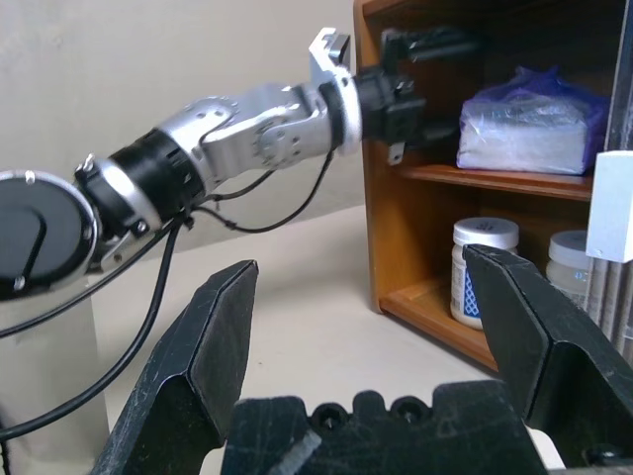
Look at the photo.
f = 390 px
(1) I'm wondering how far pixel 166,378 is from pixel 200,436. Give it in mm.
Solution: I'd say 16 mm.
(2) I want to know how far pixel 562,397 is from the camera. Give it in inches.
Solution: Maybe 2.8 in.
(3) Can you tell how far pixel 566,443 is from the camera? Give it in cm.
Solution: It's 7.1 cm away.
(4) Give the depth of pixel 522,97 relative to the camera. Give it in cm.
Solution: Close to 27.9 cm.
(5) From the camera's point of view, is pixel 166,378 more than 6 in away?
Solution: nope
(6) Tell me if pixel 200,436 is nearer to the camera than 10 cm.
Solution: yep
